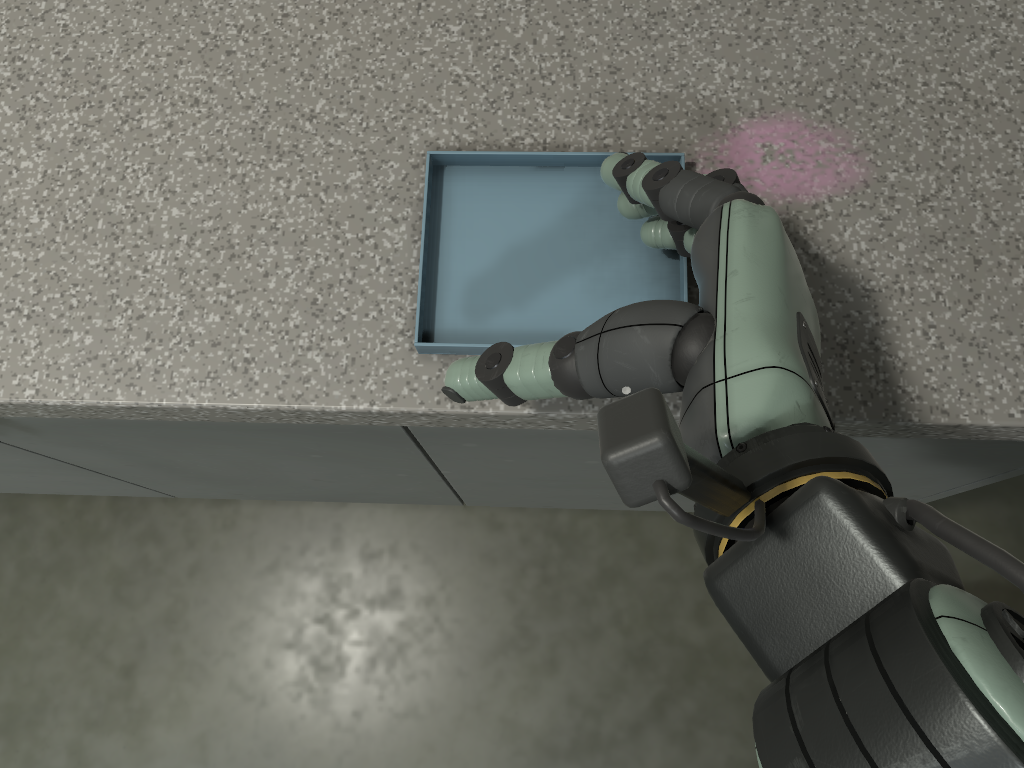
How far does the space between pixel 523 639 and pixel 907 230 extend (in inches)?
38.42

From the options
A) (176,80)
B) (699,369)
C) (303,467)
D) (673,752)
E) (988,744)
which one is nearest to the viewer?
(988,744)

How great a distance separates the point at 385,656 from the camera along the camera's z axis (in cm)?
131.7

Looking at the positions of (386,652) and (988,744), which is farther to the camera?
(386,652)

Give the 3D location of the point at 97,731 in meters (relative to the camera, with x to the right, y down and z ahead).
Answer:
(-0.633, 0.531, 1.306)

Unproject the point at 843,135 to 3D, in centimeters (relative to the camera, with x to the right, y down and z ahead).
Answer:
(19.8, -14.8, 51.0)

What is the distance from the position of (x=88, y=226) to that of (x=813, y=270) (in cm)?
43.0

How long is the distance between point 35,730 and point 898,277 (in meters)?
1.390

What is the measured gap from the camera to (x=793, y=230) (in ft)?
1.626

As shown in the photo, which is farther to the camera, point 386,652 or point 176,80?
point 386,652

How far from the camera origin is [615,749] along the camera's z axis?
4.162 feet

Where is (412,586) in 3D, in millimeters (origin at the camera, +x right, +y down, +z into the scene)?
(-156, 318, 1343)

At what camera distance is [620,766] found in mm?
1262

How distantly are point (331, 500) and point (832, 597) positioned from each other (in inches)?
40.59

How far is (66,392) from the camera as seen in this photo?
488 mm

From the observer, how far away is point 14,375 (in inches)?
19.38

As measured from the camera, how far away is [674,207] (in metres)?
0.381

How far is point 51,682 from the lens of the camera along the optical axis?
1.327m

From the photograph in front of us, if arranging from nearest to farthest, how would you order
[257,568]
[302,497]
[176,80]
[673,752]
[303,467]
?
1. [176,80]
2. [303,467]
3. [302,497]
4. [673,752]
5. [257,568]

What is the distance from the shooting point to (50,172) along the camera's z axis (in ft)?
1.726

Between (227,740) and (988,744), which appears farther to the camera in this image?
(227,740)

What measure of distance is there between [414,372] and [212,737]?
1.057 m

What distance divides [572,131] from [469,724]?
1.021 m
